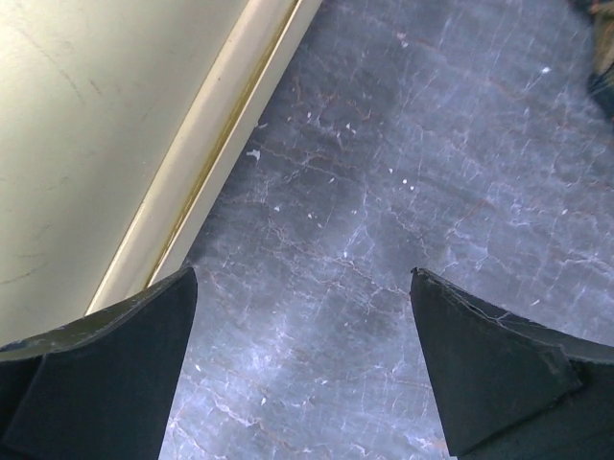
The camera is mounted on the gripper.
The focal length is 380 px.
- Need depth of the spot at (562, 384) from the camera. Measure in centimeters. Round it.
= 6
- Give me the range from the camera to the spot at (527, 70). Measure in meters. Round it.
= 0.28
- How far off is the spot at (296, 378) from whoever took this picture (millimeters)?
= 299
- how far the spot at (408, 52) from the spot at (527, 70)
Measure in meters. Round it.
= 0.09
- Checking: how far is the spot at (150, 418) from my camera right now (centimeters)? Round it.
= 10
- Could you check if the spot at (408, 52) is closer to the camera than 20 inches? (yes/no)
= Yes
